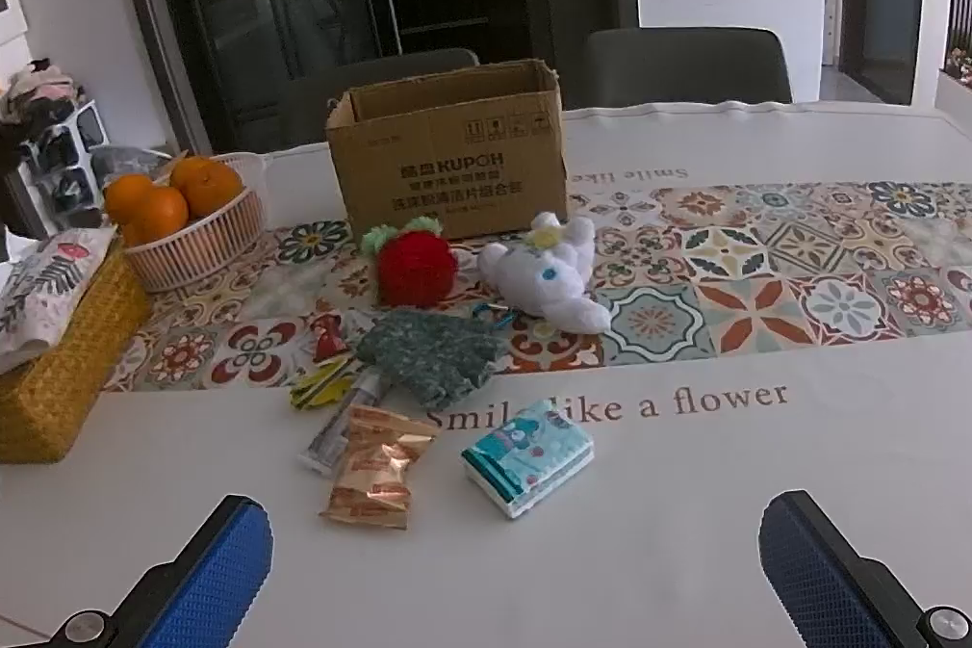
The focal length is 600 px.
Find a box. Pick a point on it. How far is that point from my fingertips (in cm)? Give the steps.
Where the fingertips would meet: pixel (518, 491), depth: about 12.9 cm
Box: pixel (464, 148), depth: about 56.4 cm
Forward = object depth - fingertip depth = 56.4 - 12.9 = 43.5 cm
Right of the fingertips: about -4.9 cm
Down from the fingertips: about -21.2 cm
Straight-line distance = sqrt(forward^2 + right^2 + down^2) = sqrt(43.5^2 + (-4.9)^2 + (-21.2)^2) = 48.6 cm
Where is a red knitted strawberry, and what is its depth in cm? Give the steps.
Location: (416, 266)
Edge pixels: (376, 276), (451, 251)
Size in the image = sqrt((451 - 376)^2 + (276 - 251)^2) = 79 px
True size: about 7.2 cm
Distance = focal length * true size / size in the image = 600 * 7.2 / 79 = 54.7 cm
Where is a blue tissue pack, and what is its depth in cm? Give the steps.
Location: (533, 453)
Edge pixels: (483, 490), (571, 423)
Size in the image = sqrt((571 - 483)^2 + (490 - 423)^2) = 111 px
True size: about 7.3 cm
Distance = focal length * true size / size in the image = 600 * 7.3 / 111 = 39.5 cm
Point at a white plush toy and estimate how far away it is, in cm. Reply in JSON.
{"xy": [544, 278], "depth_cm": 48.7}
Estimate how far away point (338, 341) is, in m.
0.506
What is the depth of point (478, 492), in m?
0.386
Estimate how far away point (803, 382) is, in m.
0.421
